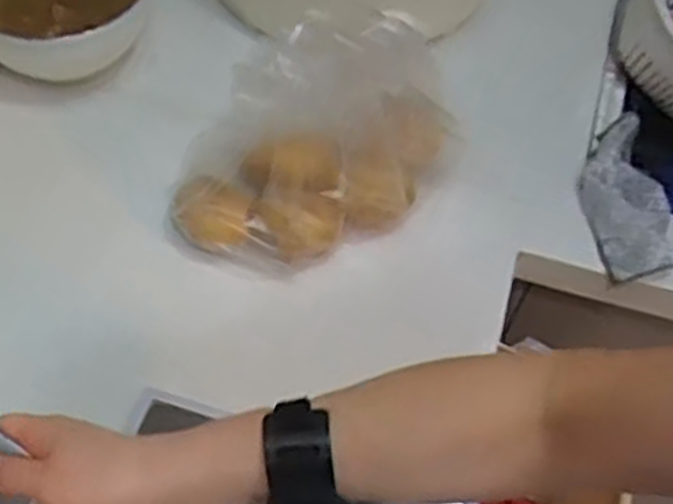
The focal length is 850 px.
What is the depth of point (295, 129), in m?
0.660
